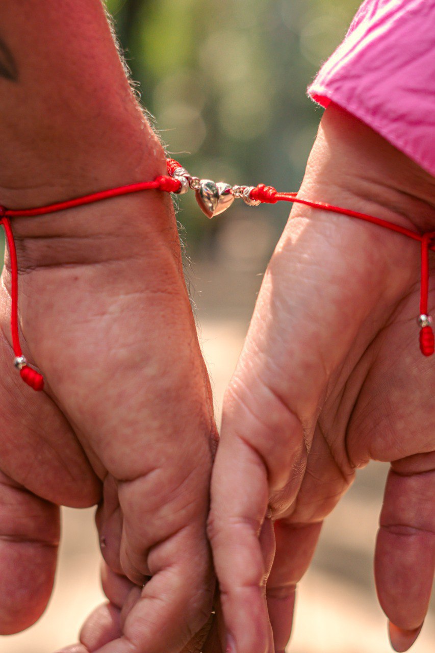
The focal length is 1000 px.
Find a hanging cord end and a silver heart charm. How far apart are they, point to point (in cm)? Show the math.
Hanging cord end: at (426, 335), depth ≈ 31.3 cm
Silver heart charm: at (213, 197), depth ≈ 33.8 cm
Difference in the image plane ≈ 8.1 cm
Depth difference = 33.8 - 31.3 = 2.5 cm
Distance = sqrt(difference in the image plane^2 + depth difference^2) = sqrt(8.1^2 + 2.5^2) = 8.5 cm
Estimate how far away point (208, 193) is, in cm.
33.7
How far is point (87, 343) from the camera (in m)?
0.308
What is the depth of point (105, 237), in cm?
31.3
